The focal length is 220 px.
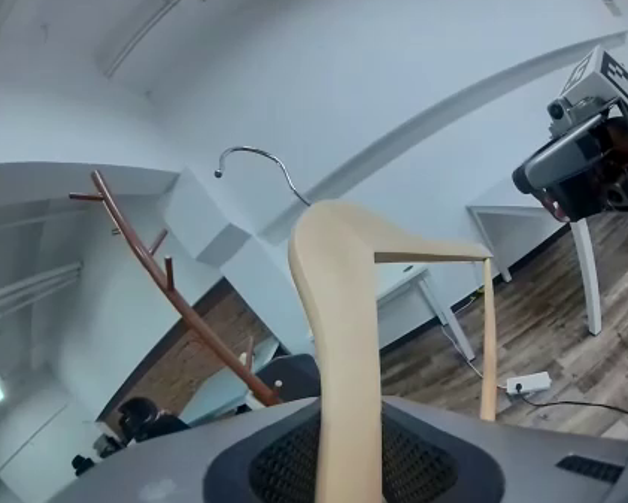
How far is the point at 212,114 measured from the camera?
4.976ft

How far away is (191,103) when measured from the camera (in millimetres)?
1520

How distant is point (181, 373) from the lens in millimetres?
2259

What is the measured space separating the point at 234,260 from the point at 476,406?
71.47 inches

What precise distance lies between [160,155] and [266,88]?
0.830 metres

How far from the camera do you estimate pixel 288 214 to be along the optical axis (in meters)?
1.633

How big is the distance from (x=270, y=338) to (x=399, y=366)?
3.716 feet

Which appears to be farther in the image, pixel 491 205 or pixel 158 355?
pixel 158 355

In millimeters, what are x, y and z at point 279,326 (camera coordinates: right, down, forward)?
(-277, 578, 1695)

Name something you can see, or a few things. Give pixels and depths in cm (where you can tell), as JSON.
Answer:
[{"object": "coat rack", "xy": [178, 305], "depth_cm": 50.4}, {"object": "hook", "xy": [261, 152]}]

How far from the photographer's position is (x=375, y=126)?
1380 mm

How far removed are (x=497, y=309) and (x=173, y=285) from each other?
6.133 feet

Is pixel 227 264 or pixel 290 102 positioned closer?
pixel 290 102

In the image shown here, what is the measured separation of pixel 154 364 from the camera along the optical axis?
231.3cm

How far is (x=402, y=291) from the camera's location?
3.631 ft

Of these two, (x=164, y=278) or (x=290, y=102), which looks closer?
(x=164, y=278)

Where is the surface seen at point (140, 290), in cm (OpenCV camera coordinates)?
(-173.5, 33.0, 197.5)

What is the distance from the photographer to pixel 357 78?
1.335 metres
